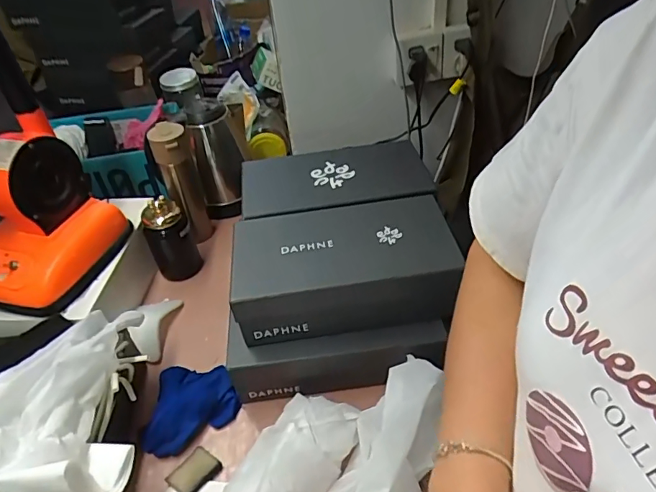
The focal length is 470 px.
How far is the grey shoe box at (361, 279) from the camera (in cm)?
66.6
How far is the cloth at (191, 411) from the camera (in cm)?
67.1
